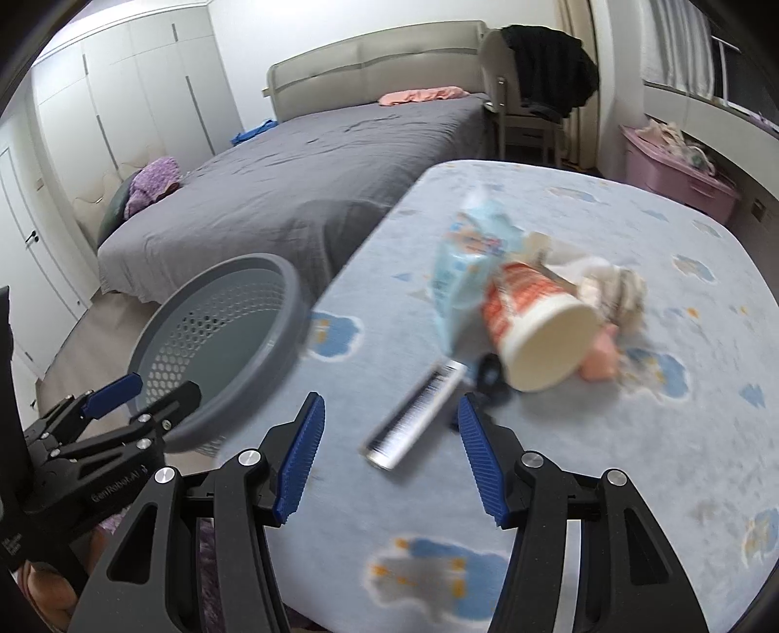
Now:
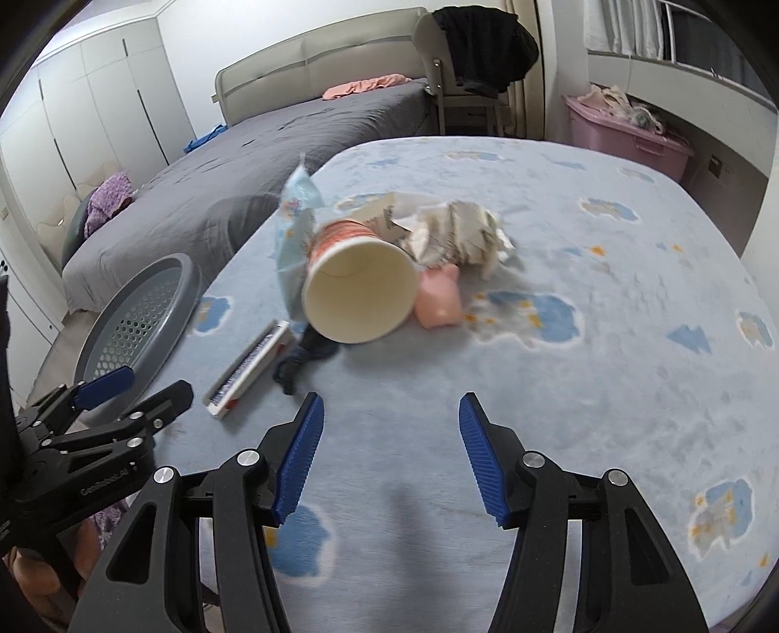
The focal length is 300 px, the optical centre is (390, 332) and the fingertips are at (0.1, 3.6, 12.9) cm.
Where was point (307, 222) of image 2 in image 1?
[499, 262]
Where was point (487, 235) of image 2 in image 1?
[638, 300]
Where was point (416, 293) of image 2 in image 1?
[588, 350]
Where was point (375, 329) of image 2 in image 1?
[550, 379]
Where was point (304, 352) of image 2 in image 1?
[482, 398]
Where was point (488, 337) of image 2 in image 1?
[632, 391]
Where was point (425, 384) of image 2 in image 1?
[593, 433]
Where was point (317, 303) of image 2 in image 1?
[525, 356]
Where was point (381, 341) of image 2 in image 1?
[551, 391]
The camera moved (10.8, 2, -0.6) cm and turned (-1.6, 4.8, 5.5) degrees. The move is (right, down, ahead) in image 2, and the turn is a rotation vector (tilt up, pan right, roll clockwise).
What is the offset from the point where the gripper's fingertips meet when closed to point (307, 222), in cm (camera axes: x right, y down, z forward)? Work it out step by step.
In image 1: (499, 262)
Lens distortion: too large to triangulate
Depth ~ 19.0 cm
Right of the camera ~ -5.7 cm
Down from the camera ~ -7.5 cm
From the fingertips = (right, down, depth) - fingertips = (-5.7, -7.5, 19.0) - (0.1, 3.6, 12.9) = (-5.8, -11.1, 6.1) cm
Between the fingers? no
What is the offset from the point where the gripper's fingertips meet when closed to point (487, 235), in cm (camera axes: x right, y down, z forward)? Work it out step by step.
In image 1: (638, 300)
Lens distortion: too large to triangulate
Depth ~ 19.2 cm
Right of the camera ~ 6.6 cm
Down from the camera ~ -6.7 cm
From the fingertips = (right, down, depth) - fingertips = (6.6, -6.7, 19.2) - (0.1, 3.6, 12.9) = (6.5, -10.3, 6.3) cm
Between the fingers? no
